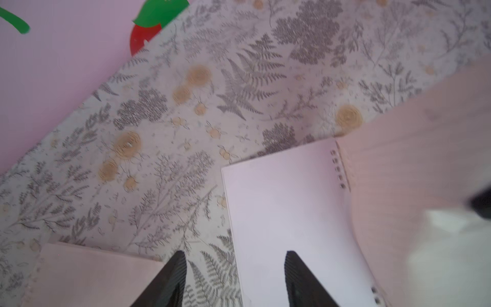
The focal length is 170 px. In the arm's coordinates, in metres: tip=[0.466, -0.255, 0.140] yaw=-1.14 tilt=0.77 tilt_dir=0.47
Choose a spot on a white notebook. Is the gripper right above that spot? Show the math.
White notebook: pixel (79, 276)
Where the gripper would land: (244, 234)
Gap right in the image ≈ -0.197 m
Gap up in the image ≈ -0.044 m
Image right, in the arm's axes = (cos(yaw), sin(yaw)) = (cos(-1.14), sin(-1.14)) = (0.418, -0.909)
Image up, in the arm's axes = (-sin(yaw), cos(yaw)) = (0.909, 0.418)
Move = gap right × image right + gap up × image up = -0.197 × (0.418, -0.909) + (-0.044) × (0.909, 0.418) = (-0.122, 0.161) m
Target = tip + move = (0.466, -0.255) + (-0.122, 0.161) = (0.344, -0.094) m
Length of the move = √((-0.122)² + 0.161²) = 0.202 m
Lined up (within 0.02 m)? 0.202 ≥ 0.02, so no
